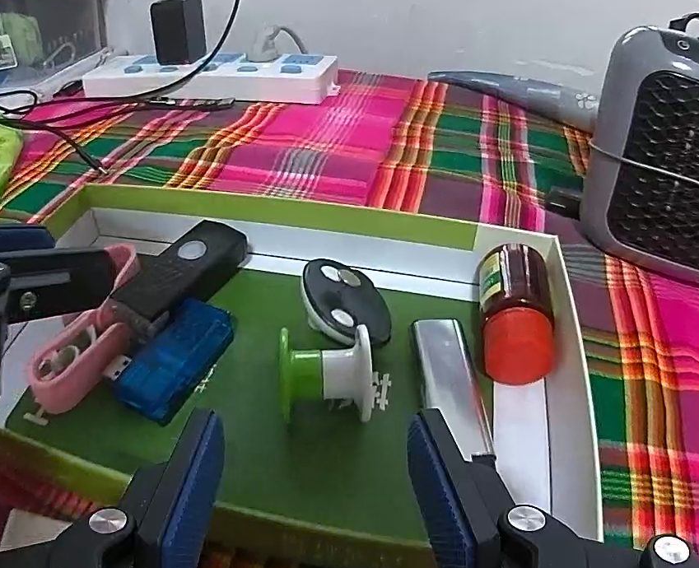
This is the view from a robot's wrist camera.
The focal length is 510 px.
Has the spot at <221, 72> got more than 20 cm of space between it and the camera? Answer in JSON.
=> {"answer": true}
Ranking the spot at <302, 459> and the spot at <354, 198> by distance from the camera, which comes out farther? Answer in JSON.
=> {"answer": "spot at <354, 198>"}
how far away is the spot at <507, 168> from the camera in this shot
(Unit: centimeters) Answer in JSON.
=> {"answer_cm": 34.0}
If you stretched a string from the spot at <584, 275> straight to the spot at <221, 72>, how long would it be? (Unit: centimeters) Answer in JSON.
=> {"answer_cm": 34.4}
Any idea how far the spot at <302, 459> is from the spot at <354, 198>? (Unit: centimeters) Answer in JSON.
=> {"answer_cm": 17.1}
How much more depth does the spot at <179, 199> have than the spot at <467, 400>? (Unit: centimeters) Answer in JSON.
=> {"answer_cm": 6.1}
